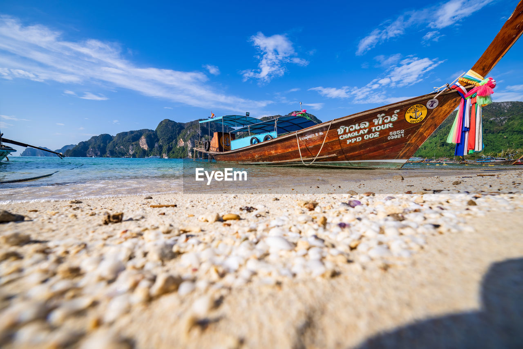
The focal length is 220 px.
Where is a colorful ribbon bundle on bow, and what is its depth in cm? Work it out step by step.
Pixel: (470, 113)
Edge pixels: (462, 155), (478, 74)
Span in pixels = √((478 − 462)² + (155 − 74)²) = 83 px
Real span ≈ 103.8 cm
Distance = focal length × real span ÷ span in pixels = 220 × 103.8 ÷ 83 = 275.1 cm
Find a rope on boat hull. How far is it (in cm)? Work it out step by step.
Pixel: (320, 148)
Edge pixels: (300, 160), (334, 120)
Span in pixels = √((334 − 300)² + (160 − 120)²) = 52 px
Real span ≈ 94.2 cm
Distance = focal length × real span ÷ span in pixels = 220 × 94.2 ÷ 52 = 398.5 cm
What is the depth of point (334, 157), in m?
3.817
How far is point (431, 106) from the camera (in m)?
3.135
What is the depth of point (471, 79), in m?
2.809
